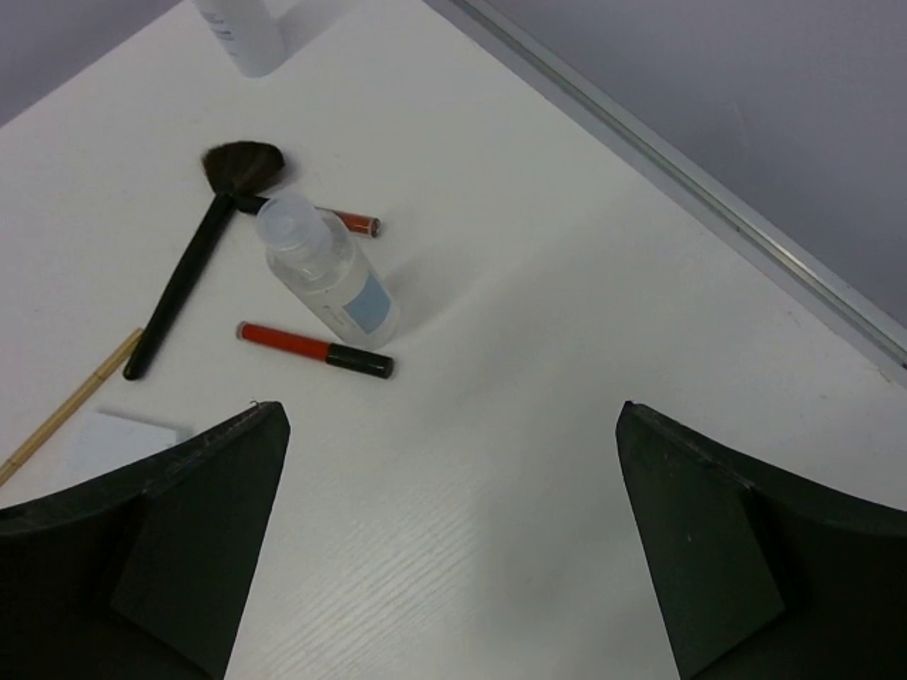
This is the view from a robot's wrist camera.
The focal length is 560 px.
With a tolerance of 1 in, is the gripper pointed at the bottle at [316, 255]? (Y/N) N
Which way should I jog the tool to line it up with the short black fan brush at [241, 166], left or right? It's left for the short black fan brush at [241, 166].
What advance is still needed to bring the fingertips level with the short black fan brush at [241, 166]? About 10.5 in, forward only.
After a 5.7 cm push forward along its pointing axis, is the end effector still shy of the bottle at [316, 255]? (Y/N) Y
